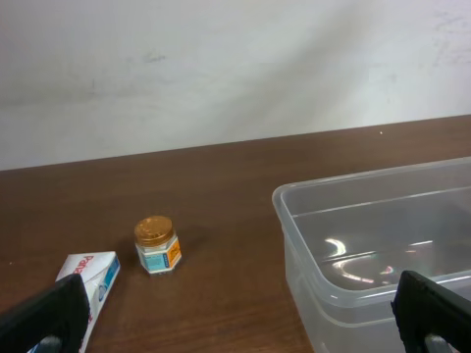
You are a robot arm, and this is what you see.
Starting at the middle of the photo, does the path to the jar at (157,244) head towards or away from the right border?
away from

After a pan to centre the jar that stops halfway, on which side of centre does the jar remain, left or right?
left

